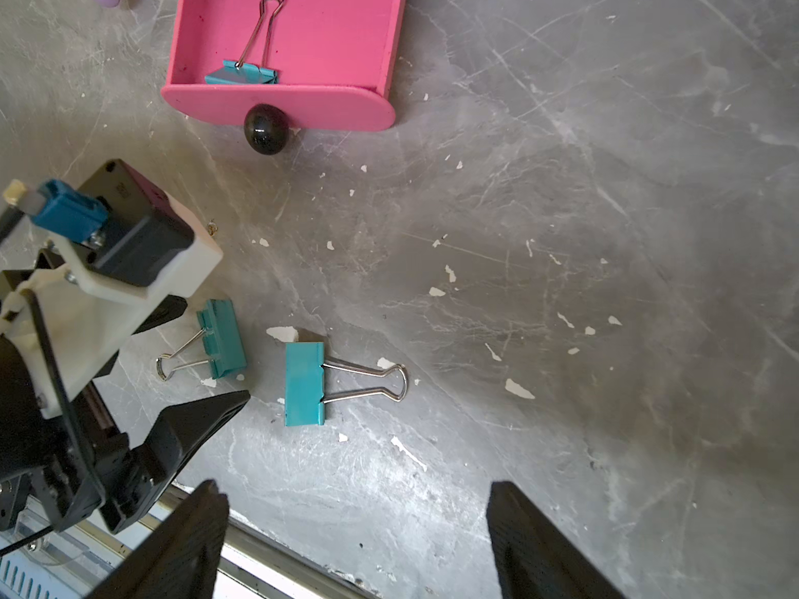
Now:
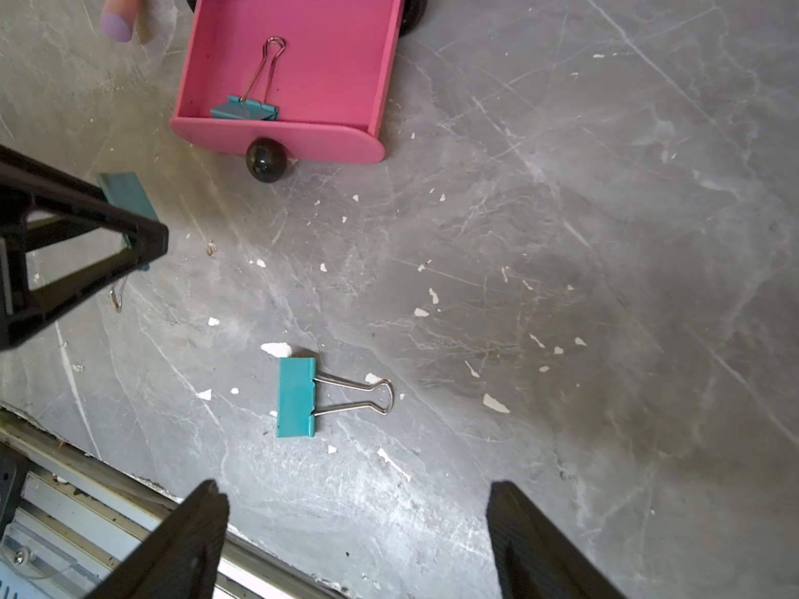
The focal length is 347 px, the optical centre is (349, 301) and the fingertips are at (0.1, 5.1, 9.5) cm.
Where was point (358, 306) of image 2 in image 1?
[369, 286]
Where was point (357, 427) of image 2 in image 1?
[369, 414]
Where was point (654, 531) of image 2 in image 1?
[695, 526]
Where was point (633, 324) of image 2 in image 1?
[676, 301]
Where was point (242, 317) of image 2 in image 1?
[246, 301]
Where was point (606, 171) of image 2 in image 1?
[646, 128]
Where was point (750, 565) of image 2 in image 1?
out of view
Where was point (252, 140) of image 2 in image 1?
[250, 107]
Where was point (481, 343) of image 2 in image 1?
[503, 324]
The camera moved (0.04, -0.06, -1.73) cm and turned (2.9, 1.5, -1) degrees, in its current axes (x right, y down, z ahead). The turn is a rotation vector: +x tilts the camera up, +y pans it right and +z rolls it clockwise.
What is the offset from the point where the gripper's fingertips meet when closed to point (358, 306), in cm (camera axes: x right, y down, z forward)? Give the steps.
In image 1: (369, 286)
Lens distortion: small
Corrected for the turn = (369, 286) rotated by (-2.9, -1.5, 1) degrees = (360, 304)
Disparity in x = 360 - 358 = 2 px, too small to triangulate
Estimated depth: about 25.4 cm
Right of the camera = (x - centre x) * depth / focal length = (358 - 349) * 25.4 / 347 = 0.7 cm
Down from the camera = (y - centre y) * depth / focal length = (306 - 301) * 25.4 / 347 = 0.4 cm
Offset = (right, down, depth) - fingertips = (0.7, 0.4, 25.4) - (0.1, 5.1, 9.5) = (0.6, -4.7, 15.9) cm
Between the fingers? no
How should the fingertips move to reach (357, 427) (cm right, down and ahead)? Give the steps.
In image 1: (369, 414)
Lens distortion: small
Corrected for the turn = (369, 414) rotated by (-2.9, -1.5, 1) degrees = (358, 434)
Disparity in y = 434 - 427 = 7 px, too small to triangulate
Estimated depth: about 24.1 cm
Right of the camera: about 0.6 cm
Down from the camera: about 8.1 cm
Offset = (right, down, depth) - fingertips = (0.6, 8.1, 24.1) - (0.1, 5.1, 9.5) = (0.5, 3.0, 14.6) cm
Between the fingers? no
